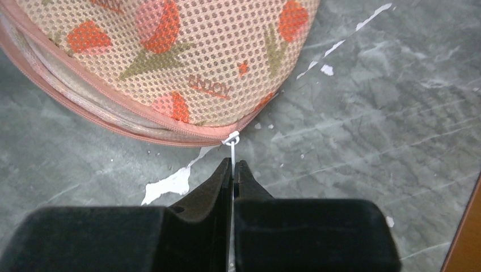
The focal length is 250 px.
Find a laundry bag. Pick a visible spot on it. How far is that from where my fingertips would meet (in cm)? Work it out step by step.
Where the fingertips would meet: at (235, 165), depth: about 14.9 cm
Laundry bag: at (167, 68), depth: about 12.2 cm
Forward = object depth - fingertip depth = 12.2 - 14.9 = -2.7 cm
Right of the fingertips: about -3.3 cm
Down from the fingertips: about -5.2 cm
Straight-line distance = sqrt(forward^2 + right^2 + down^2) = sqrt((-2.7)^2 + (-3.3)^2 + (-5.2)^2) = 6.7 cm
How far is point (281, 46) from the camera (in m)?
0.13
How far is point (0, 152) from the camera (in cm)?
15.7
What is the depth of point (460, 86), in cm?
16.7
